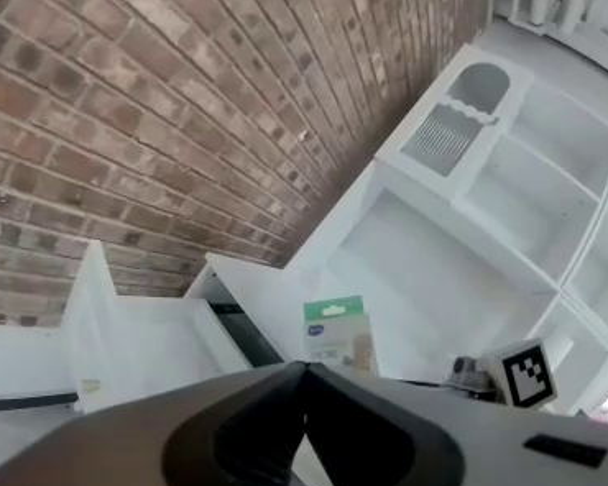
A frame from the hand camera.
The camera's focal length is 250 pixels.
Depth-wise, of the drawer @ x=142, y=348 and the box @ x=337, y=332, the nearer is the box.
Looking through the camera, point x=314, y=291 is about 0.926 meters away.
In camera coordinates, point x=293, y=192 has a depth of 0.859 meters.
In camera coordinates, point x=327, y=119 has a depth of 0.730 meters.
